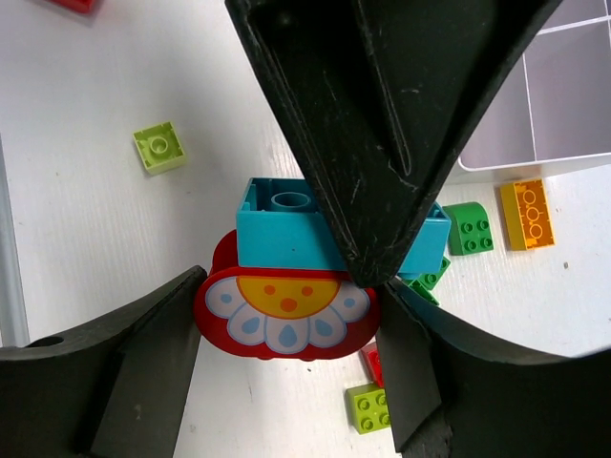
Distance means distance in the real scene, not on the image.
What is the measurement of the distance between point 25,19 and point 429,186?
1.212 ft

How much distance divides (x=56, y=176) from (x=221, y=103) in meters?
0.14

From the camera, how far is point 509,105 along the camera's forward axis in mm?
287

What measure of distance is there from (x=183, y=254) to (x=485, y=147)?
272 mm

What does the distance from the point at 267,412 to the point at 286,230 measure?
248 millimetres

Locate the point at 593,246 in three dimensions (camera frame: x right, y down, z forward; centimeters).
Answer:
(29.3, 1.2, 37.6)

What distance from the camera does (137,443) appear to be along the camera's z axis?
0.09 meters

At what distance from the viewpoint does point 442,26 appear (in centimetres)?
7.9

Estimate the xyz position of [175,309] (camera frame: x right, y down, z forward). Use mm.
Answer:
(-39, 23, 112)

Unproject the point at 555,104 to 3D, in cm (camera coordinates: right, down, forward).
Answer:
(20.4, -10.6, 30.2)

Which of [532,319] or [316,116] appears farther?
[532,319]

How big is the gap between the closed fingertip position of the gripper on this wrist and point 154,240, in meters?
0.20

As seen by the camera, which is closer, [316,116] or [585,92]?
[316,116]

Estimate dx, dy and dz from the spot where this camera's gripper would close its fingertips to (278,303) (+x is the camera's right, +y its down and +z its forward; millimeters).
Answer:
(-2, 6, -29)

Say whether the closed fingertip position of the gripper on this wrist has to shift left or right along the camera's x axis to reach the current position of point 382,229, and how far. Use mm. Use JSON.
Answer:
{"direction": "right", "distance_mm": 27}

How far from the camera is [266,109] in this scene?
33.0 cm

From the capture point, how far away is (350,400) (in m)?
0.31

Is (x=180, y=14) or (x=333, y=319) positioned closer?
(x=333, y=319)

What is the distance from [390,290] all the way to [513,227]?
0.28 m

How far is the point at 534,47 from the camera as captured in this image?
28.6 cm

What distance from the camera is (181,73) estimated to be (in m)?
0.32

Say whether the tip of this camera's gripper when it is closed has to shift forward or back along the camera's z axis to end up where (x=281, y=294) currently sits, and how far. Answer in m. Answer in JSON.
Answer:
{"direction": "back", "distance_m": 0.030}

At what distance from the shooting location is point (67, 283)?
290 mm

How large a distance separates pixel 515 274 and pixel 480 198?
8.0cm

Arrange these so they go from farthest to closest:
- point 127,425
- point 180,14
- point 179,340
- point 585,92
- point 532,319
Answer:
point 532,319 → point 180,14 → point 585,92 → point 179,340 → point 127,425

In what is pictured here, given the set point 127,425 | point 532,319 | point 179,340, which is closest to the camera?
point 127,425

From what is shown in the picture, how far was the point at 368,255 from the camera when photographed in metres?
0.10
